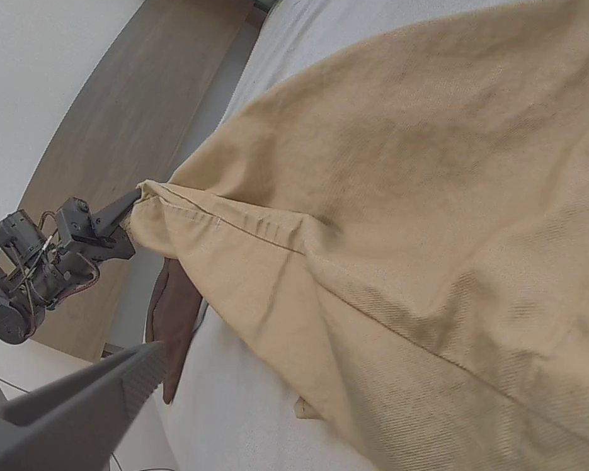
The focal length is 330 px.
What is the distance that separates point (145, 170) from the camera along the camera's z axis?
0.986 metres

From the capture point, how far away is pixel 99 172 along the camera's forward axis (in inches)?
36.27

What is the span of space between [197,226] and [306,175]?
0.108 metres

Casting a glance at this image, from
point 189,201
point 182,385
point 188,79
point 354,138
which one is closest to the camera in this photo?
point 354,138

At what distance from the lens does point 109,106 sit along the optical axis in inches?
37.07

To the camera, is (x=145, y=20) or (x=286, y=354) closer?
(x=286, y=354)

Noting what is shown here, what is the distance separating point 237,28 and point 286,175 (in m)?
1.242

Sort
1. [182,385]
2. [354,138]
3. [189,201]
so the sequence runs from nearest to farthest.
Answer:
1. [354,138]
2. [189,201]
3. [182,385]

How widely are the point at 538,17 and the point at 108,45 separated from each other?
132.3 cm

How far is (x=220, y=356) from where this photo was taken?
1.302ft

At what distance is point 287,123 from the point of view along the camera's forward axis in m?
0.227

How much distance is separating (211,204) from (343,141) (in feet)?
0.438

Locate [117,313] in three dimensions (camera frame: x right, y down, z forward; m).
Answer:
(-0.535, 0.247, 0.931)

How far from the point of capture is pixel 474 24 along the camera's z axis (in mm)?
117

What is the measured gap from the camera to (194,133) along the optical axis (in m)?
1.085

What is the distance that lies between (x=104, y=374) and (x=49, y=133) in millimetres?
1159

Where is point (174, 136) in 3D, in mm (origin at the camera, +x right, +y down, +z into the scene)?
(-409, -321, 1032)

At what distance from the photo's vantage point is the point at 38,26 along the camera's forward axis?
2.811 ft

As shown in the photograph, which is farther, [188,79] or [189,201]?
[188,79]

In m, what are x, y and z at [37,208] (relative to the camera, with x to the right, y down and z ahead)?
(-0.771, -0.056, 0.836)

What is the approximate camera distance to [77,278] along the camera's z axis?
1.188 ft

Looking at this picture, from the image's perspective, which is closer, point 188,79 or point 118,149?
point 118,149

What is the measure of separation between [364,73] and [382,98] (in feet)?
0.070
